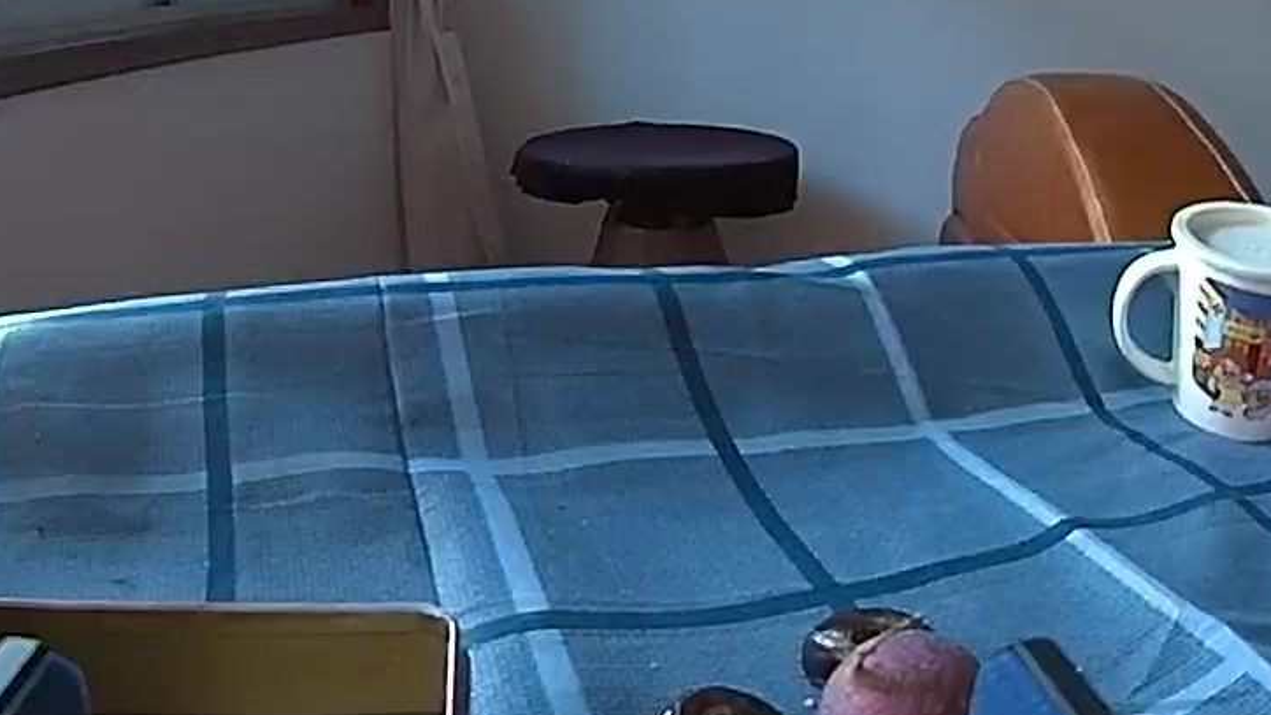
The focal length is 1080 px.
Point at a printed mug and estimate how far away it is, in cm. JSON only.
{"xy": [1261, 276], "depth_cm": 40.4}
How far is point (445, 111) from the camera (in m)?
2.456
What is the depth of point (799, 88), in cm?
246.2
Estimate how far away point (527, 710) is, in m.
0.292
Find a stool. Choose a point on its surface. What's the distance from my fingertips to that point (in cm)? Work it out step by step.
Where the fingertips would meet: pixel (521, 621), depth ≈ 13.1 cm
Stool: pixel (666, 181), depth ≈ 209.9 cm
Forward = object depth − fingertip depth = 209.9 − 13.1 = 196.8 cm
Right of the fingertips ≈ 28.2 cm
Down from the fingertips ≈ -35.1 cm
Straight-line distance = √(forward² + right² + down²) = √(196.8² + 28.2² + (-35.1)²) = 201.9 cm
